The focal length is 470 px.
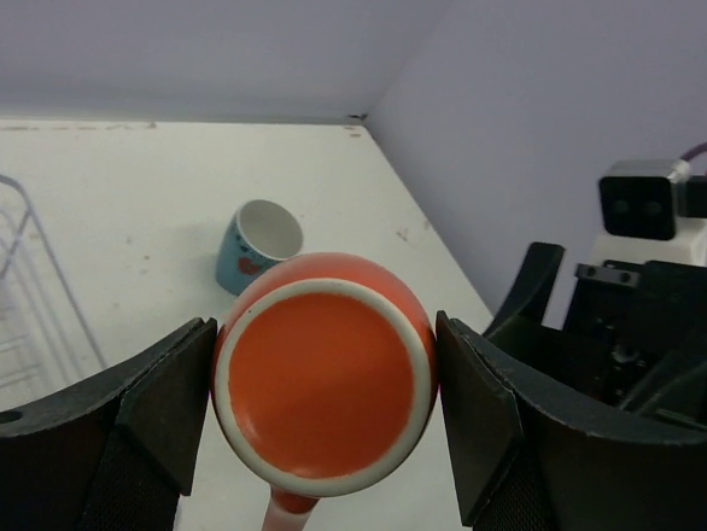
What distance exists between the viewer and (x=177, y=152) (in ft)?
2.092

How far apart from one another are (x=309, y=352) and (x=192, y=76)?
2.159 ft

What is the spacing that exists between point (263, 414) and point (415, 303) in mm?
51

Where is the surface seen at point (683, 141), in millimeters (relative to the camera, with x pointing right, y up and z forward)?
(463, 173, 660)

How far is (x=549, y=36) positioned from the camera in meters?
0.750

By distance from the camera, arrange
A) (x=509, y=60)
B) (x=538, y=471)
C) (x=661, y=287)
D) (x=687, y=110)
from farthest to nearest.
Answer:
(x=509, y=60) → (x=687, y=110) → (x=661, y=287) → (x=538, y=471)

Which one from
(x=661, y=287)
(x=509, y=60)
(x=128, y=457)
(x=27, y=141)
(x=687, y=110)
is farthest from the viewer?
(x=509, y=60)

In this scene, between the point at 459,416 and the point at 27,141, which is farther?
the point at 27,141

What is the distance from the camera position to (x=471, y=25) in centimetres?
83.1

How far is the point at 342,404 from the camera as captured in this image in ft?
0.392

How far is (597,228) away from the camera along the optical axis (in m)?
0.751

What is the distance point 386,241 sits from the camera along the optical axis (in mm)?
788

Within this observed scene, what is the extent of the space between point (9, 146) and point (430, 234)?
0.639 m

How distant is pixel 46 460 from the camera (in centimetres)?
6.7

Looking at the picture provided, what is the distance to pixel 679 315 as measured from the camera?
0.234 m

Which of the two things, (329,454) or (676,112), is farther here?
(676,112)

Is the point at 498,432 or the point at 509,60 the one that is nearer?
the point at 498,432

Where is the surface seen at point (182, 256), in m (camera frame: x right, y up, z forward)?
(-0.201, 0.011, 0.551)

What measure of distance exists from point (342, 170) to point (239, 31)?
277mm

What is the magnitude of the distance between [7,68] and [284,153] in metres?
0.370

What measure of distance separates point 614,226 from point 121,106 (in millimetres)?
620

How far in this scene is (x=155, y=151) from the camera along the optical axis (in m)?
0.616

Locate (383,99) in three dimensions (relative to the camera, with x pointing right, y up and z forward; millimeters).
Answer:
(61, 344, 980)
